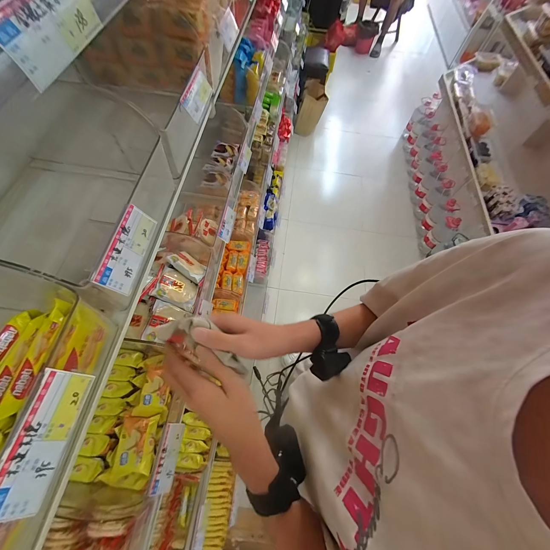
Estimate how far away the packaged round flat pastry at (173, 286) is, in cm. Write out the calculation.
Edges: (157, 280), (196, 297)
Actual span ~ 9.5 cm
Apparent span = sqrt((196 - 157)**2 + (297 - 280)**2) = 43 px
Focal length ~ 260 px
Distance from the camera = focal length * actual span / apparent span = 260 * 9.5 / 43 = 57.4 cm
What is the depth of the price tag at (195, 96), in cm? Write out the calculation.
Edges: (196, 68), (199, 124)
Actual span ~ 9.5 cm
Apparent span = sqrt((199 - 196)**2 + (124 - 68)**2) = 56 px
Distance from the camera = focal length * actual span / apparent span = 260 * 9.5 / 56 = 44.1 cm
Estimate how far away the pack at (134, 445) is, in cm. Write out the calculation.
Edges: (133, 416), (133, 473)
Actual span ~ 10.3 cm
Apparent span = 473 - 416 = 57 px
Distance from the camera = focal length * actual span / apparent span = 260 * 10.3 / 57 = 47.0 cm
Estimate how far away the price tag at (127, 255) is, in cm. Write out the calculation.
Edges: (147, 214), (108, 289)
Actual span ~ 9.9 cm
Apparent span = sqrt((147 - 108)**2 + (289 - 214)**2) = 85 px
Distance from the camera = focal length * actual span / apparent span = 260 * 9.9 / 85 = 30.3 cm
